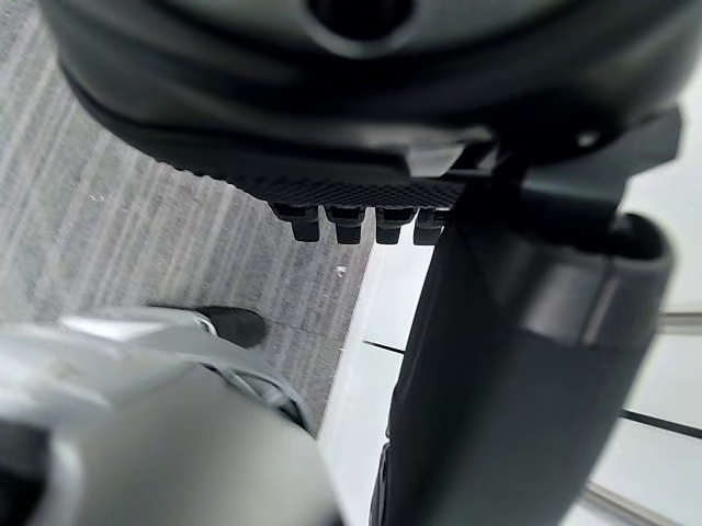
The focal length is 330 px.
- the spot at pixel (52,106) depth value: 52 cm
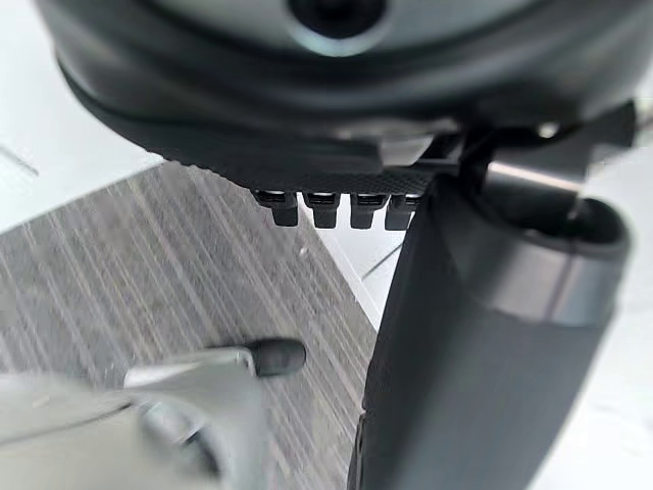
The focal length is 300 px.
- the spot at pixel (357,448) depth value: 9 cm
